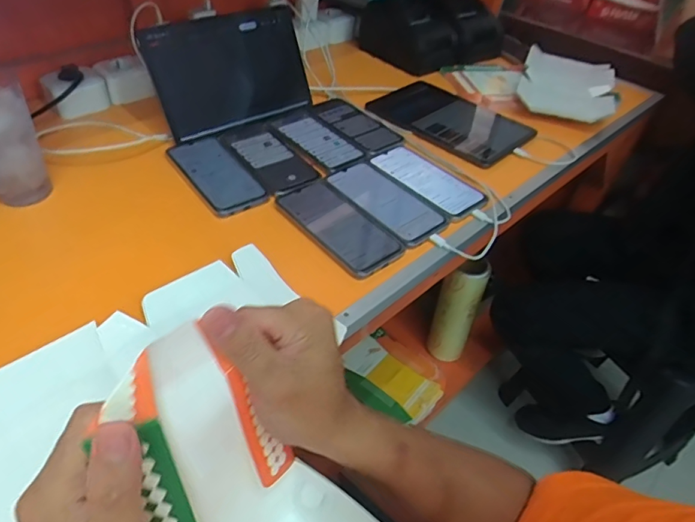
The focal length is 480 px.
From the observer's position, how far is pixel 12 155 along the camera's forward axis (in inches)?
21.13

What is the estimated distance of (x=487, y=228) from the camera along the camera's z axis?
2.080ft

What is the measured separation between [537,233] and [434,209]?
0.75m

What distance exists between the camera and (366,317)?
51.1cm

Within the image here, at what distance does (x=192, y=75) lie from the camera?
0.68 m

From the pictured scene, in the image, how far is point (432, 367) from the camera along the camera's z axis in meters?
1.07

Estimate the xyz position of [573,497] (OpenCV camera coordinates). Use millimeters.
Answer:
(170, 177, 368)

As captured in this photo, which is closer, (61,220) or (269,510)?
(269,510)

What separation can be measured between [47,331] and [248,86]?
0.45 metres

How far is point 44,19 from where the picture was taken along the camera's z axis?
0.73 meters

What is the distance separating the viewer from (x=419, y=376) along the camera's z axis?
1027 mm

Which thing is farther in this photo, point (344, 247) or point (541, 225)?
point (541, 225)

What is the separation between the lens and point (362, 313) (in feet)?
1.66

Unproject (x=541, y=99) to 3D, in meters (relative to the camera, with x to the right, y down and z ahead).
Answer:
(0.423, -0.353, 1.056)

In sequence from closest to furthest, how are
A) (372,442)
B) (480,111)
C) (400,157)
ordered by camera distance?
(372,442), (400,157), (480,111)

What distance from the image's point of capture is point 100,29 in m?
0.79

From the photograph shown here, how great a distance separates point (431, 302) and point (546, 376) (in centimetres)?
32.0

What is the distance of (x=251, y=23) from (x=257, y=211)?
1.053 ft

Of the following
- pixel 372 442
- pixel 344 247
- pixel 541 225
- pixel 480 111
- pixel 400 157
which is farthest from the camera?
pixel 541 225

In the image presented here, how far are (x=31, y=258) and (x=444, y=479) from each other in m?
0.49

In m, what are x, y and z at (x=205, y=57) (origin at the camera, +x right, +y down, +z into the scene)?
(-0.208, -0.299, 0.688)

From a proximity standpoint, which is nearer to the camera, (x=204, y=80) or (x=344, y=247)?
(x=344, y=247)

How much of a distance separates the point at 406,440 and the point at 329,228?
30.2 centimetres
